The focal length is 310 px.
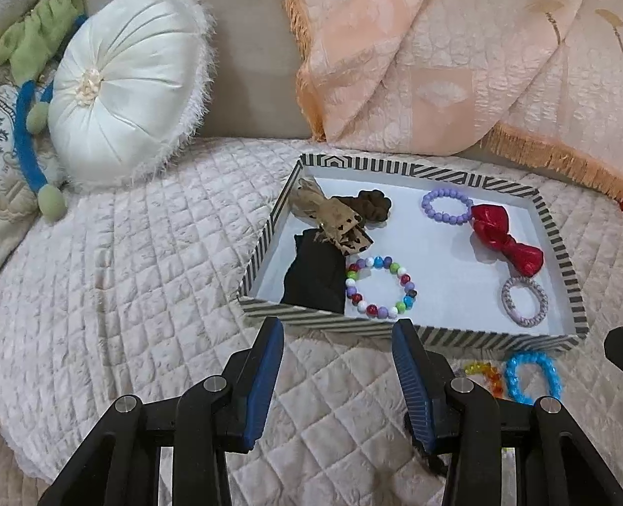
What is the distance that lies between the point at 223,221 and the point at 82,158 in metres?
0.311

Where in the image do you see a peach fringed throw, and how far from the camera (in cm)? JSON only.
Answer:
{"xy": [465, 42], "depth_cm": 32.3}

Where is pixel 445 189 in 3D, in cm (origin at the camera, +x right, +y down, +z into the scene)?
(17.3, -8.4, 36.9)

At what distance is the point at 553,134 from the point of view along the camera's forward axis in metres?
0.343

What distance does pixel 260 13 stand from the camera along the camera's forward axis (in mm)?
397

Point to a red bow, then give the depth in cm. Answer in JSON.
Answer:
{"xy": [505, 240], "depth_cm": 28.7}

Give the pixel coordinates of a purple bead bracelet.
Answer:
(446, 206)

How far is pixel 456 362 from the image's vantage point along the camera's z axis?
0.230 m

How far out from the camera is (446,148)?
422 mm

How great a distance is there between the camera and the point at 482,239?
0.944ft

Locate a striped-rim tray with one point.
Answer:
[385,328]

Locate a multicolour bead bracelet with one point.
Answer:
[381, 286]

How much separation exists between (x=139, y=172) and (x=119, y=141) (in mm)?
63

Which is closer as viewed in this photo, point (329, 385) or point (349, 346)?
point (329, 385)

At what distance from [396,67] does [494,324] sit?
37.3cm

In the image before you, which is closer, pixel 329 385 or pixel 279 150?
pixel 329 385

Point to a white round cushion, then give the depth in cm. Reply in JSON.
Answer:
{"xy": [125, 92], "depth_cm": 36.6}

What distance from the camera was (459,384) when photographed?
7.2 centimetres

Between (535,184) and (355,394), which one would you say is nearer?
(355,394)

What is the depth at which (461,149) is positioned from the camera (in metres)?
0.420

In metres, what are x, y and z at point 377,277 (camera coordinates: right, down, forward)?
(0.064, 0.024, 0.295)

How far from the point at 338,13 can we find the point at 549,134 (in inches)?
14.52

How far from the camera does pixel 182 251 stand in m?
0.345
